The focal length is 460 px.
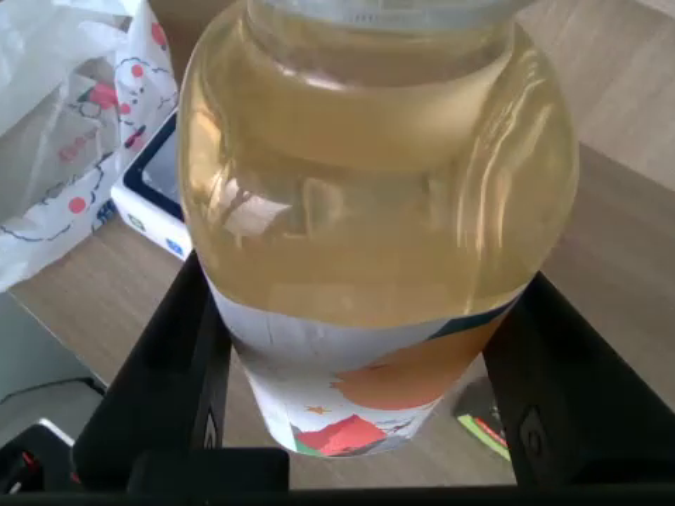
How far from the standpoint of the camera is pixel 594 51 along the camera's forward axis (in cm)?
38.3

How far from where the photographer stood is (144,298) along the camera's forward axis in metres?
0.391

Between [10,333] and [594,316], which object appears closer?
[594,316]

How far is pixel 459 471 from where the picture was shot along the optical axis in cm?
34.8

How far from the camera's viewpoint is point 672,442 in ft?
0.222

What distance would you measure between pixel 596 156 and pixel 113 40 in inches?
20.17

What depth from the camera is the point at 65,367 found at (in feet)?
3.453

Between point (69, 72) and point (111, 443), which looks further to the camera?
point (69, 72)

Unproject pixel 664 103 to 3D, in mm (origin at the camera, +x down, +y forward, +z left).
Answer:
(-120, 380, -261)

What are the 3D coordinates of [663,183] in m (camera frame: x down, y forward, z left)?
(-0.064, 0.435, -0.297)

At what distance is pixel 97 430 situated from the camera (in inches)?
2.62

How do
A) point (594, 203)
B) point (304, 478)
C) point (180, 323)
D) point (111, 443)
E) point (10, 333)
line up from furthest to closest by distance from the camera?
point (10, 333), point (594, 203), point (304, 478), point (180, 323), point (111, 443)

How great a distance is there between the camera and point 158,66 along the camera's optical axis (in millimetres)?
436

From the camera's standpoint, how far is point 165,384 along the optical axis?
0.075 m

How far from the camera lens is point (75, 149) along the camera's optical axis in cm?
45.2

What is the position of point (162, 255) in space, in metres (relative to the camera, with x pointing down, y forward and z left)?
(0.002, 0.412, 0.163)

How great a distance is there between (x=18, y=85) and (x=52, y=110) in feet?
0.130

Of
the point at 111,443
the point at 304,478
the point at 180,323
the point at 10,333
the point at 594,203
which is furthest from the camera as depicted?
the point at 10,333

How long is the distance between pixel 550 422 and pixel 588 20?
395mm

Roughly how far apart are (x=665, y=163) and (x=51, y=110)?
0.604 metres

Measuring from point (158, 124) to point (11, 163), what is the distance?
0.559ft

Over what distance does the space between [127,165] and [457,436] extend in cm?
35.9
